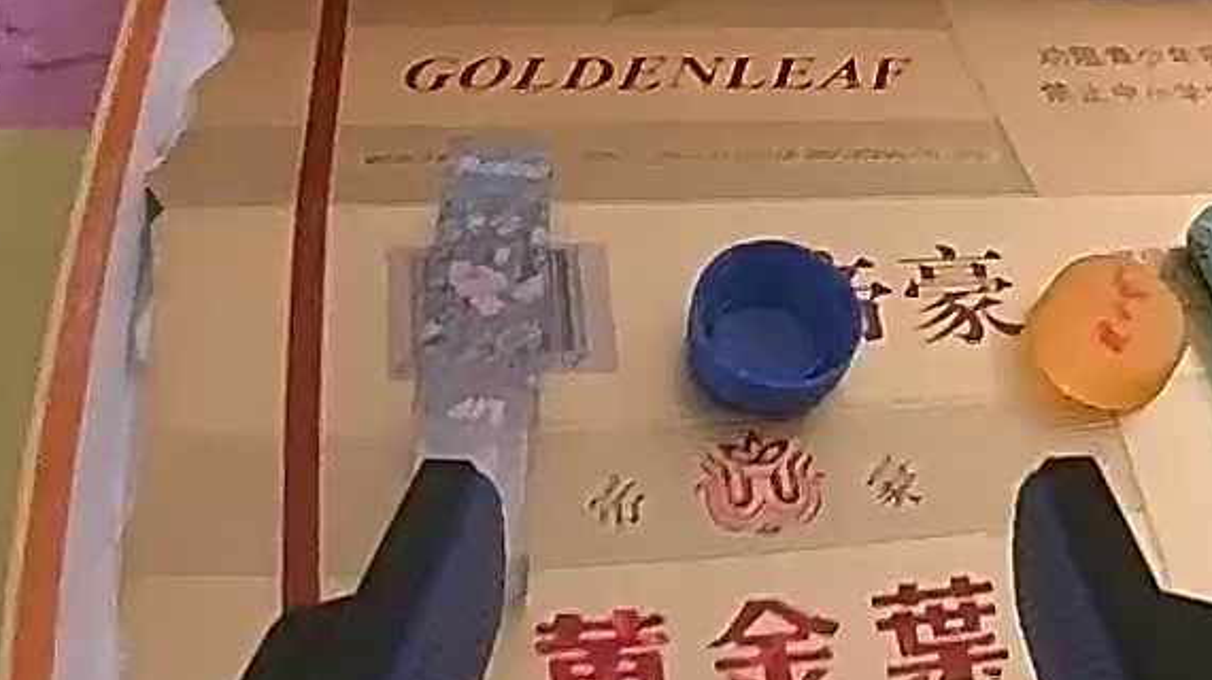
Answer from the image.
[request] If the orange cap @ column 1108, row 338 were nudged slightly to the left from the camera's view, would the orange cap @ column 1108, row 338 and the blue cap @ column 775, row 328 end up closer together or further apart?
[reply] closer together
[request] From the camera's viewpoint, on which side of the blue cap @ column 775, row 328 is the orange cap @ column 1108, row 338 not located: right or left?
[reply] left
